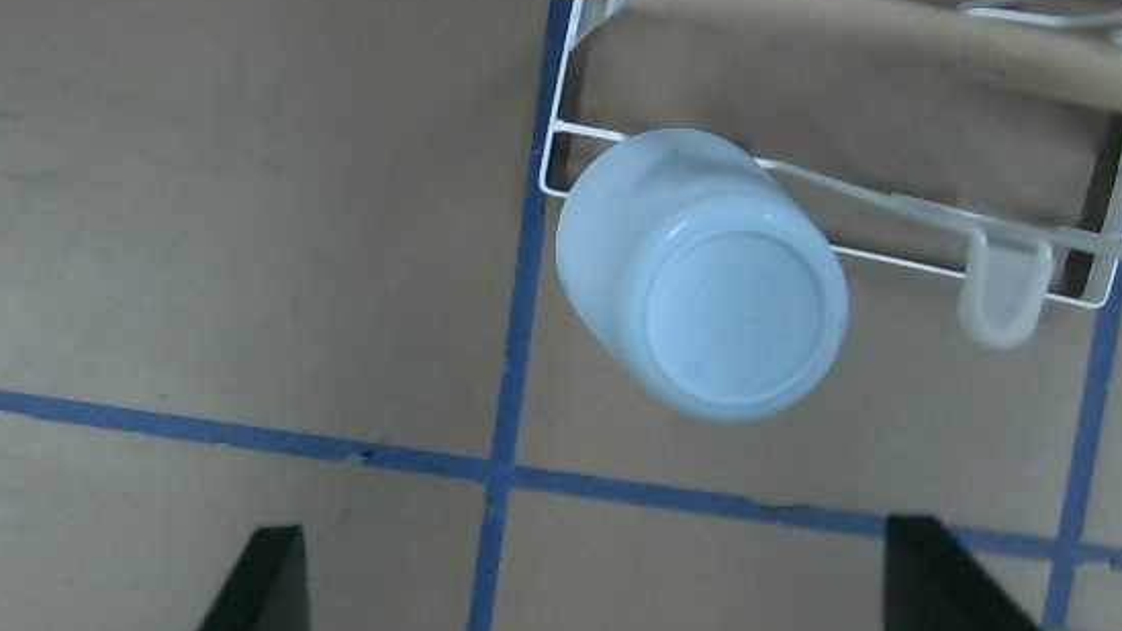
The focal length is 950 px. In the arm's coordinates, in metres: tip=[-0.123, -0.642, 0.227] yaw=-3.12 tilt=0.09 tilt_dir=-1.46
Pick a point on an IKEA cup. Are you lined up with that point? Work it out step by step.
IKEA cup: at (693, 268)
Going straight down, the gripper lands at: (555, 326)
Error right in the picture ≈ 0.030 m
Error up in the picture ≈ 0.038 m
Picture right, in the arm's axes = (cos(yaw), sin(yaw)) = (cos(-3.12), sin(-3.12)) = (-1.000, -0.022)
Picture up, in the arm's axes = (-sin(yaw), cos(yaw)) = (0.022, -1.000)
Move = error right × picture right + error up × picture up = 0.030 × (-1.000, -0.022) + 0.038 × (0.022, -1.000) = (-0.029, -0.039) m
Target = tip + move = (-0.123, -0.642) + (-0.029, -0.039) = (-0.152, -0.681) m
Length of the move = √((-0.029)² + (-0.039)²) = 0.049 m
Lined up (within 0.02 m)? 0.049 ≥ 0.02, so no
